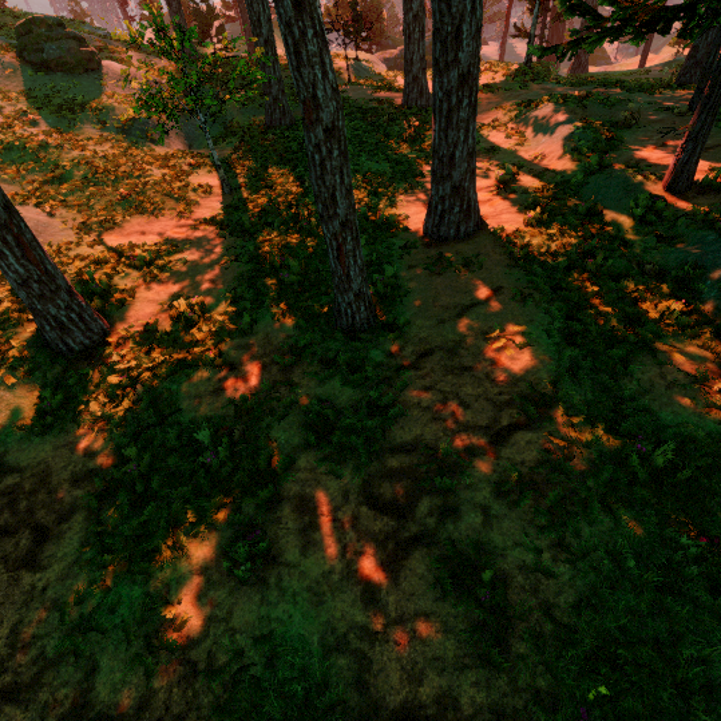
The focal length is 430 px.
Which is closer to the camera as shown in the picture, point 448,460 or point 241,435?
point 448,460

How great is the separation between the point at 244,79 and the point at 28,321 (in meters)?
21.2

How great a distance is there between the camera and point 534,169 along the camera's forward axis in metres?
12.6

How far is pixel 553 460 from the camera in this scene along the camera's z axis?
5.64 metres

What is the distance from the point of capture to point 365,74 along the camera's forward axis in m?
29.5

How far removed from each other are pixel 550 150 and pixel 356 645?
14.1 metres

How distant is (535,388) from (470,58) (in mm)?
6306

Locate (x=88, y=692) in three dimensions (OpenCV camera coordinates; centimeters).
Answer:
(-285, 347, 455)

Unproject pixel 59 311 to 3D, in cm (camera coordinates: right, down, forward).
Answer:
(-583, -96, 822)

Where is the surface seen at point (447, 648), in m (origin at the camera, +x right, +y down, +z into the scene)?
(0.87, 2.89, 4.39)

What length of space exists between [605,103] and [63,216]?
18056 mm

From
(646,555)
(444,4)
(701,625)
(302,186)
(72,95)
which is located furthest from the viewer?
(72,95)

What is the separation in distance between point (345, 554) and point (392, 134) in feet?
54.0

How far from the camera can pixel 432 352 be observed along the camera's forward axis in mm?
7634

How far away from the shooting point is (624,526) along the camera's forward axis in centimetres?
493

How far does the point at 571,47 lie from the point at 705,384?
7.09m

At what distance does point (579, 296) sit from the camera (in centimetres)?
796

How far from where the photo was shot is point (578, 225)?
9819 mm

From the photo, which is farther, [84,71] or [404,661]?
[84,71]

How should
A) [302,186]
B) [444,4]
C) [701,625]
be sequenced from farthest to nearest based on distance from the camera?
[302,186]
[444,4]
[701,625]

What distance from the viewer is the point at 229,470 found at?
624cm

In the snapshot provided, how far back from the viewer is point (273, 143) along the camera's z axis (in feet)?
58.9

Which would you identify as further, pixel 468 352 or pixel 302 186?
pixel 302 186
